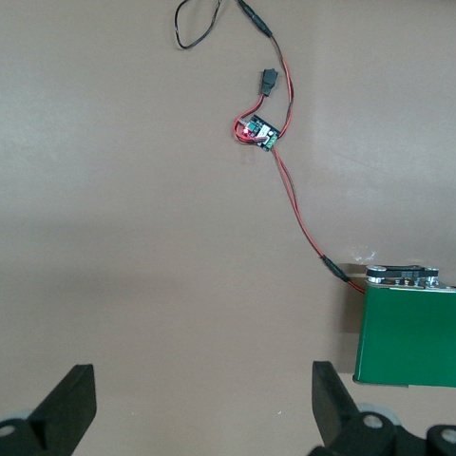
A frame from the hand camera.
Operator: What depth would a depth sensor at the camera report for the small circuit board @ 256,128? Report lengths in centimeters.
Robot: 55 centimeters
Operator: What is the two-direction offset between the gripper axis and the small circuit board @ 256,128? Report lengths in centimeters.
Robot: right: 5 centimeters and up: 18 centimeters
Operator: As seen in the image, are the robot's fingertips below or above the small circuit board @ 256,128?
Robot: below
